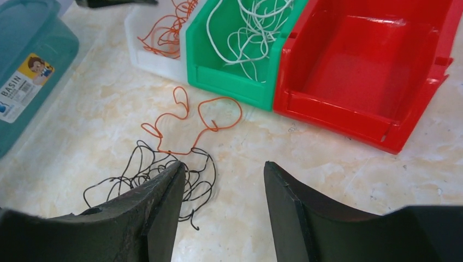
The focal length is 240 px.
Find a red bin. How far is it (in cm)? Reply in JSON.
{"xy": [365, 61], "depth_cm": 26.7}
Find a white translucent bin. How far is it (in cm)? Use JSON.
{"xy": [167, 67], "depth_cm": 32.2}
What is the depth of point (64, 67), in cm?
47.3
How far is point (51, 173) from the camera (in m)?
0.374
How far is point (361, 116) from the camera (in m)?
0.202
